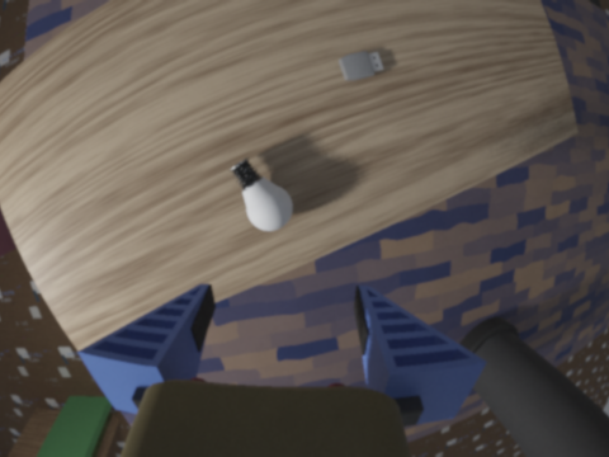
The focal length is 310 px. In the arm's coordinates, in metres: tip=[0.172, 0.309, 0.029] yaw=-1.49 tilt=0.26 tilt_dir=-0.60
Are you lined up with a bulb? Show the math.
Bulb: pixel (263, 198)
Spot straight below the gripper: (269, 236)
Offset right in the image: about -0.004 m
Offset up in the image: about 0.031 m
Image right, in the arm's axes = (cos(yaw), sin(yaw)) = (cos(-1.49), sin(-1.49)) = (0.081, -0.997)
Image up, in the arm's axes = (-sin(yaw), cos(yaw)) = (0.997, 0.081)
Move = offset right * image right + offset up * image up = -0.004 * (0.081, -0.997) + 0.031 * (0.997, 0.081) = (0.031, 0.006) m
Target = tip + move = (0.172, 0.309) + (0.031, 0.006) = (0.203, 0.315) m
Distance to move = sqrt(0.031^2 + 0.006^2) = 0.032 m
Lined up (within 0.02 m)? 0.032 >= 0.02, so no
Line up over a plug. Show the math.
Plug: pixel (359, 65)
Spot straight below the gripper: (269, 236)
Offset right in the image: about 0.062 m
Offset up in the image: about 0.125 m
Image right, in the arm's axes = (cos(yaw), sin(yaw)) = (cos(-1.49), sin(-1.49)) = (0.081, -0.997)
Image up, in the arm's axes = (-sin(yaw), cos(yaw)) = (0.997, 0.081)
Move = offset right * image right + offset up * image up = 0.062 * (0.081, -0.997) + 0.125 * (0.997, 0.081) = (0.130, -0.052) m
Target = tip + move = (0.172, 0.309) + (0.130, -0.052) = (0.302, 0.257) m
Distance to move = sqrt(0.130^2 + (-0.052)^2) = 0.140 m
Lined up to begin with (within 0.02 m)? 0.140 >= 0.02, so no
